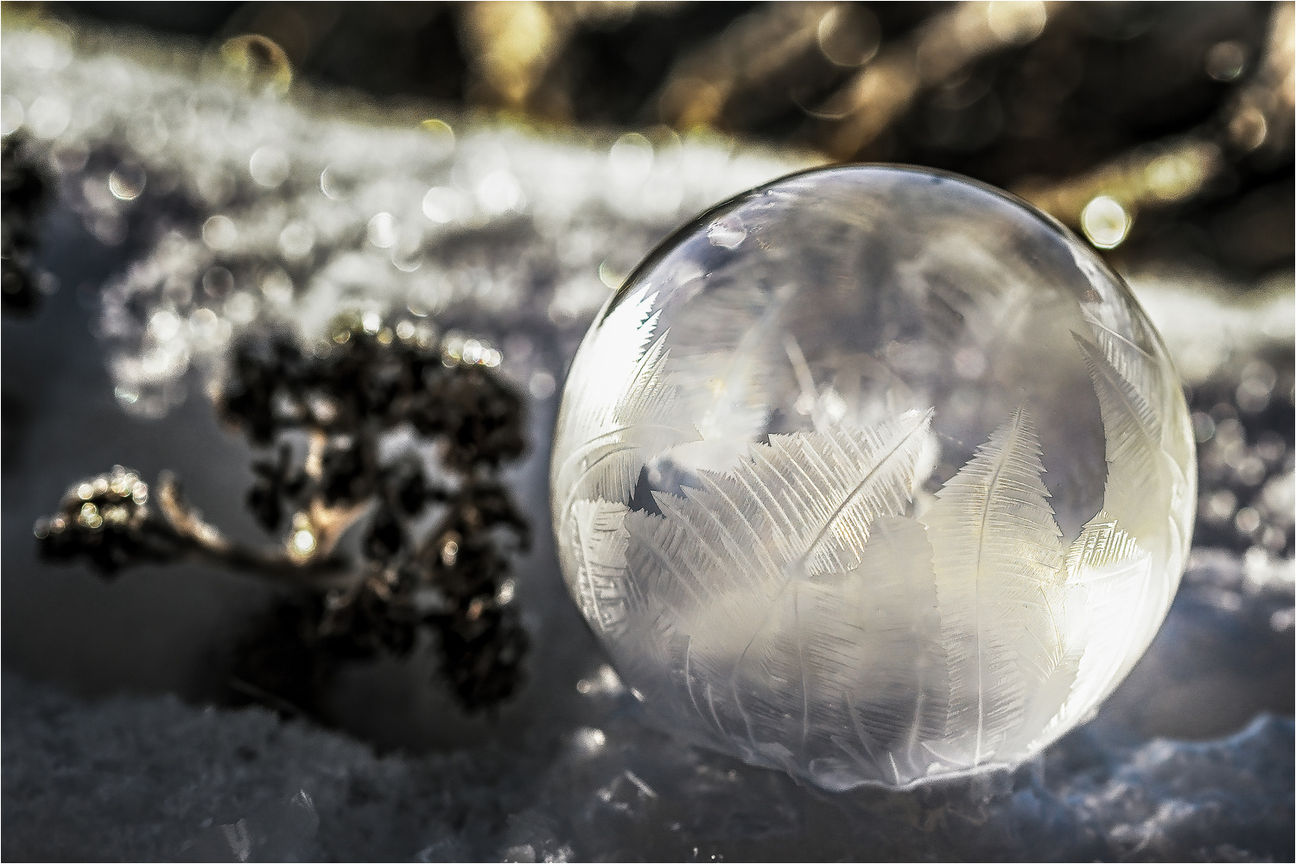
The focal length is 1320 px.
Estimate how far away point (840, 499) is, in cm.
13.9
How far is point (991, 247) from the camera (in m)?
0.146
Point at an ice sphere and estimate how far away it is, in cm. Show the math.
Location: (873, 477)
Endpoints: (551, 466), (1194, 487)
Size in pixels = sqrt((1194 - 551)^2 + (487 - 466)^2) = 643 px
Real size: about 7.0 cm
Depth = focal length * real size / size in pixels = 1320 * 7.0 / 643 = 14.4 cm
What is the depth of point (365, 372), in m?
0.191
